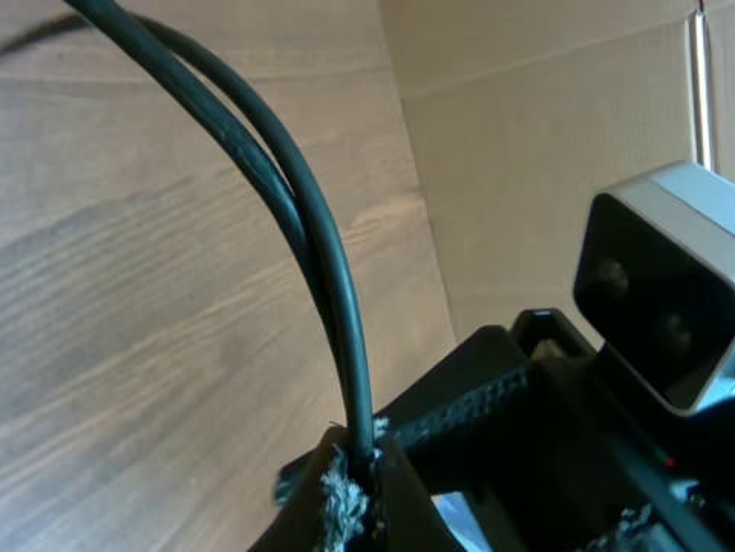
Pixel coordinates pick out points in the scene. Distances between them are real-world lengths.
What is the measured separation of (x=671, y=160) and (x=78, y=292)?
2.511 feet

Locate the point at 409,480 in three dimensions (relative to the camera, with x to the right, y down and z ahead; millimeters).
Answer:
(6, 29, 71)

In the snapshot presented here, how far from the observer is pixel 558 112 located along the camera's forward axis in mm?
767

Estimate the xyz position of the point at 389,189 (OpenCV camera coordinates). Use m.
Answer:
(0.036, -0.141, 0.814)

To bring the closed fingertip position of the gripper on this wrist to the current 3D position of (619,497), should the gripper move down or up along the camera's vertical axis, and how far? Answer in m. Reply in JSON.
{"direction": "down", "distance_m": 0.022}

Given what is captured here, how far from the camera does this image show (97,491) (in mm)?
384

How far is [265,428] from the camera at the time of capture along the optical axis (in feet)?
1.77

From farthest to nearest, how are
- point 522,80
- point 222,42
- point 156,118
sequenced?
point 522,80 → point 222,42 → point 156,118

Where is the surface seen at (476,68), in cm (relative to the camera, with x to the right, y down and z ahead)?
(17.6, -33.4, 79.8)

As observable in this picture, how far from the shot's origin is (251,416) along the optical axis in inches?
20.64

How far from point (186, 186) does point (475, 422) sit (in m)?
0.41

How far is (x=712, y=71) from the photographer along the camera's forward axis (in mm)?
662

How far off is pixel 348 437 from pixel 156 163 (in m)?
0.43

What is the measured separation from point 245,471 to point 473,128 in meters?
0.63

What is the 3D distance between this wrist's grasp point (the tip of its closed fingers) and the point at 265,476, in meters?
0.49

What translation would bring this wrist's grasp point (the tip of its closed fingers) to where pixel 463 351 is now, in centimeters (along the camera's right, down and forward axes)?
(2.9, -1.1, 5.2)

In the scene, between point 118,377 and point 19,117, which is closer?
point 19,117

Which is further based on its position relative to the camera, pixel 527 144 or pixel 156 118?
pixel 527 144

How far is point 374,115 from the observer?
2.586ft

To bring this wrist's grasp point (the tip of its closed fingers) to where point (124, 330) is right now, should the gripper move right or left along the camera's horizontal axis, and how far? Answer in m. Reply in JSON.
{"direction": "left", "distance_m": 0.201}

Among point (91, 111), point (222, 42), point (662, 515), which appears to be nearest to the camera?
point (662, 515)

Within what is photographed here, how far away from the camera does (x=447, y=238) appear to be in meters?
0.93

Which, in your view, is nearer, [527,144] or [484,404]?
[484,404]

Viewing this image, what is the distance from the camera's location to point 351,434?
8.3cm

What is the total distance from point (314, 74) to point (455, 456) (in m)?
0.61

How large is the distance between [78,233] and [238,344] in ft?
0.62

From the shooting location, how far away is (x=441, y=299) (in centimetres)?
95.1
